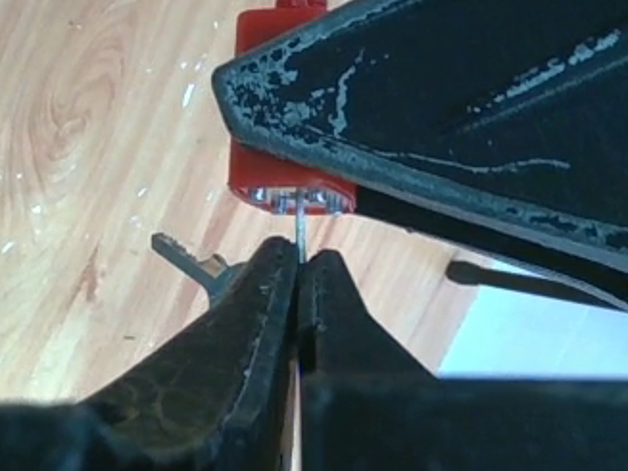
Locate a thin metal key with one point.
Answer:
(298, 222)

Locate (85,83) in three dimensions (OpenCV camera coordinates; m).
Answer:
(-0.069, -0.046, 0.248)

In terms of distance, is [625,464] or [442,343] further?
[442,343]

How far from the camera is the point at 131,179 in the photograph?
287 millimetres

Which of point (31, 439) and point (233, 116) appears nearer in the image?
point (31, 439)

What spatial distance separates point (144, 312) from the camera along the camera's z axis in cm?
33.7

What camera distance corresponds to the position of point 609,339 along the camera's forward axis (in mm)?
711

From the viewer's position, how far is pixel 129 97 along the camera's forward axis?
0.266m

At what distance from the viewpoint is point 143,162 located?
0.288 m

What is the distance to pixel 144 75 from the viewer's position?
26.7 centimetres

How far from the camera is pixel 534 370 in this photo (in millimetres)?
738

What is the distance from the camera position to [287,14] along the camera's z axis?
0.134 m

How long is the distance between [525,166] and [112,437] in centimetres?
8.5

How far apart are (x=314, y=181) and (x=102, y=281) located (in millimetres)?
191

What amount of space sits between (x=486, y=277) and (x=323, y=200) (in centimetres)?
51.1

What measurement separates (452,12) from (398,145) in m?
0.021

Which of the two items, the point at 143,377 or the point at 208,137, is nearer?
the point at 143,377

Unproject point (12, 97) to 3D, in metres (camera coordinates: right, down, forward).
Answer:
(-0.084, -0.039, 0.229)
